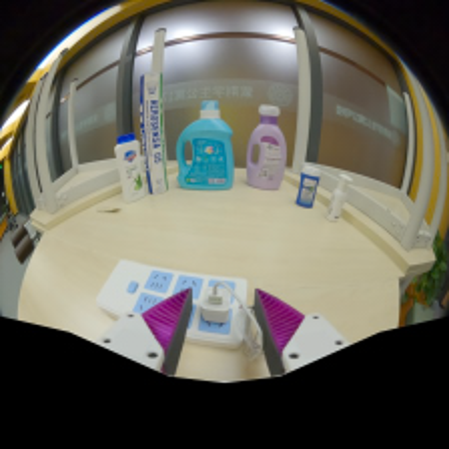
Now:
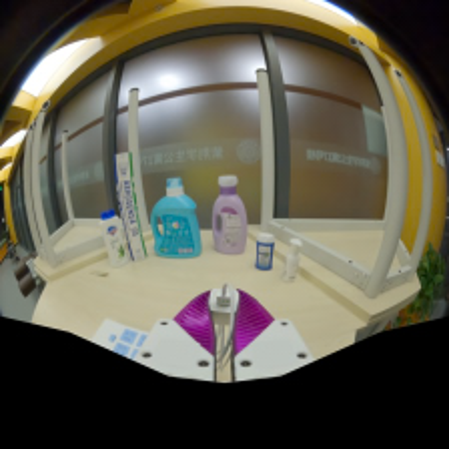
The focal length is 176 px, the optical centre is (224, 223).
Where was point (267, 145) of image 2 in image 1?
[304, 89]
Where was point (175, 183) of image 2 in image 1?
[211, 105]
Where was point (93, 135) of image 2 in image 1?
[106, 79]
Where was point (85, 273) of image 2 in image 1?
[90, 213]
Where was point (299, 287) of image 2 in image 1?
[343, 228]
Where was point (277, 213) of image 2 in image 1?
[309, 158]
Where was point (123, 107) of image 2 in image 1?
[142, 49]
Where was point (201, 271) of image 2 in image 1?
[237, 203]
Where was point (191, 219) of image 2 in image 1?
[227, 145]
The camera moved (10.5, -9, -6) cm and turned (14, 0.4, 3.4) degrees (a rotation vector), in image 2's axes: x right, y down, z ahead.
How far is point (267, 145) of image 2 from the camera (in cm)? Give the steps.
Same point in image 1: (304, 89)
Lens distortion: too large to triangulate
Estimated depth ≈ 63.6 cm
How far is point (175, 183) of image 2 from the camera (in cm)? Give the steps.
Same point in image 1: (211, 105)
Lens distortion: too large to triangulate
Estimated depth ≈ 54.3 cm
